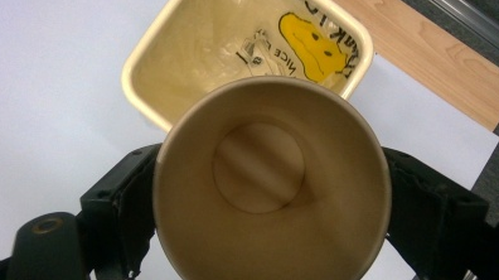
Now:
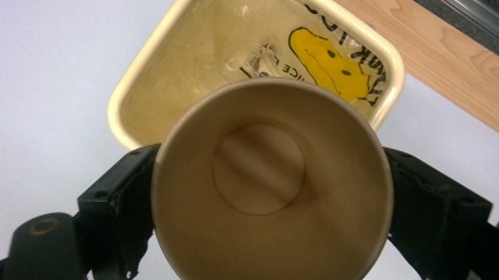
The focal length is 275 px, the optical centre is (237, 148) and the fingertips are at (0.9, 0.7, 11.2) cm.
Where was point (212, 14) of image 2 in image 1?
out of view
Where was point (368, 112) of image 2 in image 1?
[343, 84]
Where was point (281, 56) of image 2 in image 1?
[273, 40]
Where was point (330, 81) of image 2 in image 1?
[315, 62]
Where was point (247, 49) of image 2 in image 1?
[243, 35]
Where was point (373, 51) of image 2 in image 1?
[348, 31]
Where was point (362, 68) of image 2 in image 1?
[340, 48]
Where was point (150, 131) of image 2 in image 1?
[156, 100]
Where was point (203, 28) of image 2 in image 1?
[204, 11]
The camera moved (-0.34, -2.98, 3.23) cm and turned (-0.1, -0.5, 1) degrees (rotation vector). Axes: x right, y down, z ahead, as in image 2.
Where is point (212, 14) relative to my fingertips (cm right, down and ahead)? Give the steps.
In image 1: out of view, so can't triangulate
Depth by eye ≈ 22.2 cm
Right of the camera = (x - centre x) × depth / focal length = (212 - 237) × 22.2 / 275 = -2.0 cm
Down from the camera = (y - centre y) × depth / focal length = (14 - 148) × 22.2 / 275 = -10.8 cm
From the fingertips = (right, down, depth) - fingertips = (-2.0, -10.8, 22.2) - (0.9, 0.7, 11.2) = (-2.9, -11.5, 11.0) cm
Between the fingers? no
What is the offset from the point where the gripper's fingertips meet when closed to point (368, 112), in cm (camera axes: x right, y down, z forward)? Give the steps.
In image 1: (343, 84)
Lens distortion: small
Without the rotation = (343, 84) rotated by (0.1, 0.5, -1) degrees = (345, 81)
Disparity in y = 81 - 112 = -31 px
Pixels from centre = 81 - 148 = -67 px
Depth = (focal length × move down - pixels from centre × move ahead) / disparity = (275 × (-2.98) - (-67) × 3.23) / (-31) = (-819.5 - (-216.41)) / (-31) = -603.09 / (-31) = 19.5 cm
Right of the camera = (x - centre x) × depth / focal length = (368 - 237) × 19.5 / 275 = 9.3 cm
Down from the camera = (y - centre y) × depth / focal length = (112 - 148) × 19.5 / 275 = -2.6 cm
From the fingertips = (right, down, depth) - fingertips = (9.3, -2.6, 19.5) - (0.9, 0.7, 11.2) = (8.4, -3.3, 8.3) cm
Between the fingers? no
